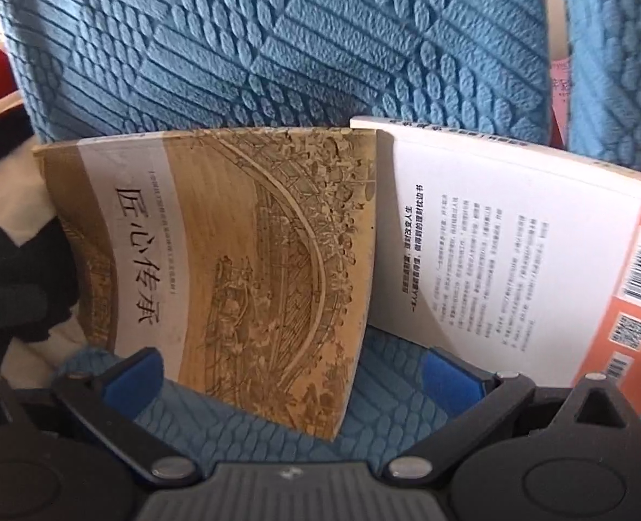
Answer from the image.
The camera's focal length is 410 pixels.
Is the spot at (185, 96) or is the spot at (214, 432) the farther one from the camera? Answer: the spot at (214, 432)
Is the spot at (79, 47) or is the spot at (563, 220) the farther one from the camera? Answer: the spot at (79, 47)
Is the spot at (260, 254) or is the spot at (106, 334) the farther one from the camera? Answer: the spot at (106, 334)
